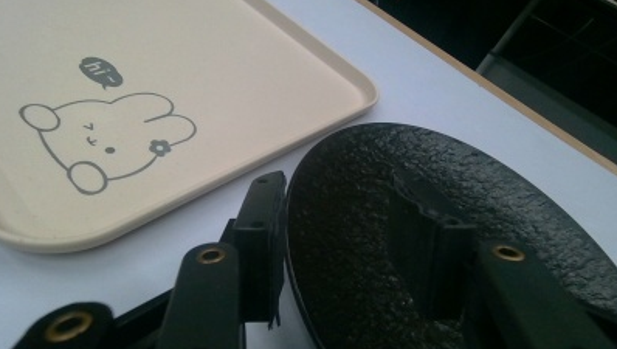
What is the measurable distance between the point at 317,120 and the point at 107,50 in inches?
5.84

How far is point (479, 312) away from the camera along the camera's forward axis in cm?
6.5

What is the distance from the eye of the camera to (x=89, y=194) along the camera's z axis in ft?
0.491

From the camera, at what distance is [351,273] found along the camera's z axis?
0.534 feet

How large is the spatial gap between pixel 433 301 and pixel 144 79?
0.213 metres

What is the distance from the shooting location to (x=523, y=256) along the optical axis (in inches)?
2.56

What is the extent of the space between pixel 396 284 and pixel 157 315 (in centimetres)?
13.0

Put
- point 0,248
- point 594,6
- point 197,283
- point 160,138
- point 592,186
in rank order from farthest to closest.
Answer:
point 594,6 → point 592,186 → point 160,138 → point 0,248 → point 197,283

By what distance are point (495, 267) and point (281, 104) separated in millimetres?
201

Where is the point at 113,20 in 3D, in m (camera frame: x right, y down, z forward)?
(-0.144, -0.114, 0.249)

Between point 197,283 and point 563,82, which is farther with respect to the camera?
point 563,82

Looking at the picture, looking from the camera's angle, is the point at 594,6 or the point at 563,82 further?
the point at 563,82

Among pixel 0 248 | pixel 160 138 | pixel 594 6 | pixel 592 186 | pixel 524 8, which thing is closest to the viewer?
pixel 0 248

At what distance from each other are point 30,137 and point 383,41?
1.173 feet

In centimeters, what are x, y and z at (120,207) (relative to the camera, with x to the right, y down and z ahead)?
(-8.5, 1.5, 15.0)

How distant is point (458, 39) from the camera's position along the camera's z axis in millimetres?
1570

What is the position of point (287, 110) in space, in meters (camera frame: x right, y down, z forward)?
(-0.015, -0.045, 0.241)

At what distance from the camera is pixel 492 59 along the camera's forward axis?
1474 millimetres

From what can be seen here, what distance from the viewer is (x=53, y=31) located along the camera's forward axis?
21.9 cm

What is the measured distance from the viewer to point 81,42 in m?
0.221

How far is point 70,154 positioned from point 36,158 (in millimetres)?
13

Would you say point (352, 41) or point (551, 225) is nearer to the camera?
point (551, 225)

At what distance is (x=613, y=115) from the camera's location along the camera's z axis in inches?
50.39
